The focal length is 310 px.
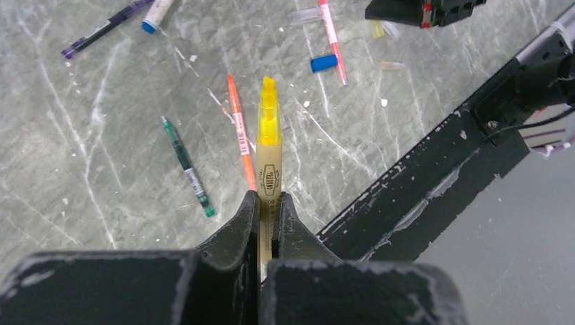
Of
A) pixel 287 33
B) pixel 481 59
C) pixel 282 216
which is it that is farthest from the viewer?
pixel 481 59

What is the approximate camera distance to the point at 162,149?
339mm

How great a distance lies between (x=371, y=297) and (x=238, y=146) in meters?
0.335

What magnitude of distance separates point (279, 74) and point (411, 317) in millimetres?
361

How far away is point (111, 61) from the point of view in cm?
32.7

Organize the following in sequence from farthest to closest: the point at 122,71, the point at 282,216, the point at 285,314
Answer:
the point at 122,71, the point at 282,216, the point at 285,314

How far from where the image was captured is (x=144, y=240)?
33.4 cm

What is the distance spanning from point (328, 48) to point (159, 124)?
8.82 inches

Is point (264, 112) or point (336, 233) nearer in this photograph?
point (264, 112)

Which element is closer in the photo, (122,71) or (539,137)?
(122,71)

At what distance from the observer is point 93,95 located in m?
0.323

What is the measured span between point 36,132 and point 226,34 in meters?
0.228

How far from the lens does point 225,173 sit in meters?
0.355

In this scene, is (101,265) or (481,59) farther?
(481,59)

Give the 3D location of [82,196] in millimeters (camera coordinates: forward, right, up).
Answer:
(320, -218, -36)

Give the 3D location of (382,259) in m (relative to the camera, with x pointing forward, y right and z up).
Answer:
(0.395, 0.123, -0.125)

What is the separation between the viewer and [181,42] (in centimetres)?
34.4

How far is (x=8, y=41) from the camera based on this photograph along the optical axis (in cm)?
30.5

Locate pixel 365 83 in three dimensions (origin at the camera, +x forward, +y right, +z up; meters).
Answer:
(0.396, 0.100, 0.102)

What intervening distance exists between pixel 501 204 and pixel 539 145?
4.45 inches

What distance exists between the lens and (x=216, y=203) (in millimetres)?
352

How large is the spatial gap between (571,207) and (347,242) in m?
0.377

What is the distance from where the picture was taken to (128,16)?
1.078ft
